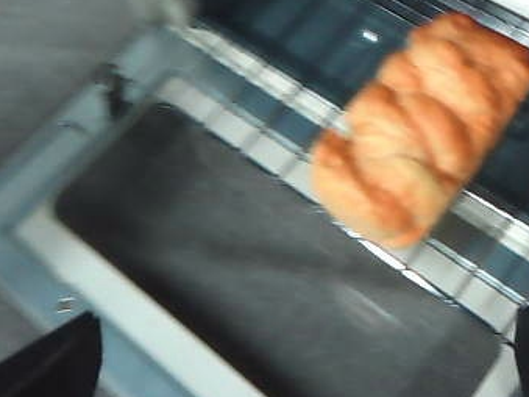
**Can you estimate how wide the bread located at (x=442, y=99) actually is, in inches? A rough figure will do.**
roughly 2 in

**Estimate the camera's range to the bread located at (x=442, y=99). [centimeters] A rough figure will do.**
roughly 27 cm

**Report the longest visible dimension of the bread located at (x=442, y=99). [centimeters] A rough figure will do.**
roughly 10 cm

